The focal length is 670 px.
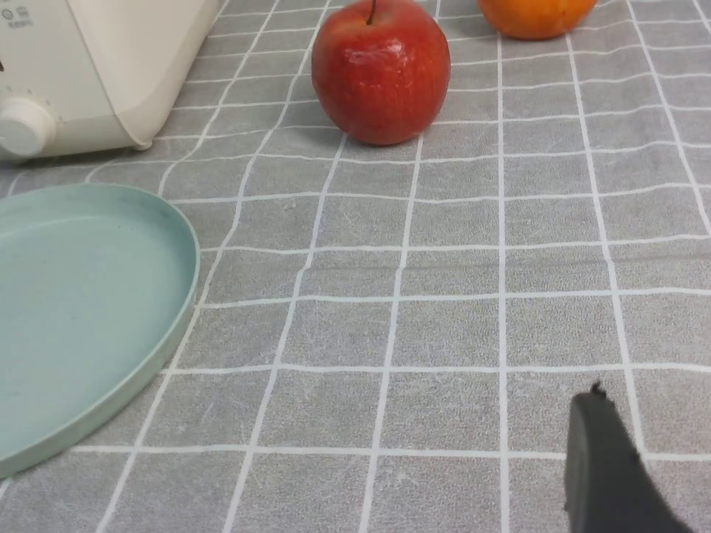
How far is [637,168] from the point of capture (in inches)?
13.68

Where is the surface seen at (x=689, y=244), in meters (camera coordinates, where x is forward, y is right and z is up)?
(0.297, 0.152, 0.010)

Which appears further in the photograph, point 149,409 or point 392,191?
point 392,191

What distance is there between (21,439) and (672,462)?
25.0 centimetres

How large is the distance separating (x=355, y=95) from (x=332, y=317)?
135mm

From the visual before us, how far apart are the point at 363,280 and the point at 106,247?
145mm

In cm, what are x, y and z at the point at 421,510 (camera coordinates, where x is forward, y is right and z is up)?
(22.8, 2.3, -8.4)

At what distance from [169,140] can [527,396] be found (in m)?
0.298

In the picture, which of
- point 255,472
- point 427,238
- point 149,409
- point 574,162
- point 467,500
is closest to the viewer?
point 467,500

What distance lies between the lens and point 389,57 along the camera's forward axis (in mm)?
360

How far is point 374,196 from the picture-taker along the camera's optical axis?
0.367 m

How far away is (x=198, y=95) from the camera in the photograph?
493 millimetres

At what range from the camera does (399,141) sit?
0.400m

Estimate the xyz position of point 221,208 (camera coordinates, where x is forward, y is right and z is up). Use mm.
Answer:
(378, -73, 32)

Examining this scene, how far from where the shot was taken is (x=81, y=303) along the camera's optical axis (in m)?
0.339

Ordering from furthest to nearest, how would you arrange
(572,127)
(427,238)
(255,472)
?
(572,127) → (427,238) → (255,472)

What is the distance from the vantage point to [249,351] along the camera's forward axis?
298 mm

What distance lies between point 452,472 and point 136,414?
0.133 m

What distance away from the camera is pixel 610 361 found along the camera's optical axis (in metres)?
0.258

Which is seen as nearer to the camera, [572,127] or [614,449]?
[614,449]

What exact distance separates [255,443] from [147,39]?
264mm

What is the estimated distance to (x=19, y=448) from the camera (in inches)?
10.28

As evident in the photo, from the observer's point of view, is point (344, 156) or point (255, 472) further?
point (344, 156)
